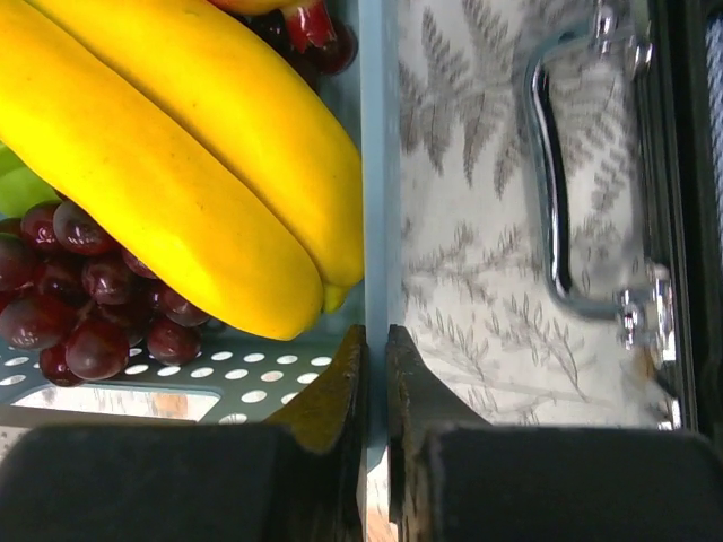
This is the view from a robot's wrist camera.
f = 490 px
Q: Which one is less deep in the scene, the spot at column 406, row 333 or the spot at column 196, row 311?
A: Between the spot at column 196, row 311 and the spot at column 406, row 333, the nearer to the camera turns out to be the spot at column 406, row 333.
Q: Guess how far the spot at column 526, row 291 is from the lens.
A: The camera's distance to the spot at column 526, row 291 comes out to 0.197 m.
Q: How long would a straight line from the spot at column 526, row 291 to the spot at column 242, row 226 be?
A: The segment joining the spot at column 526, row 291 and the spot at column 242, row 226 has a length of 0.119 m.
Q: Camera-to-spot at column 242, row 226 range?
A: In camera coordinates, the spot at column 242, row 226 has a depth of 0.136 m.
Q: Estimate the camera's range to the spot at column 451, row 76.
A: The spot at column 451, row 76 appears at a camera distance of 0.190 m.
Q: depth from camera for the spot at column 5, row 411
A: The photo places the spot at column 5, row 411 at a depth of 0.168 m.
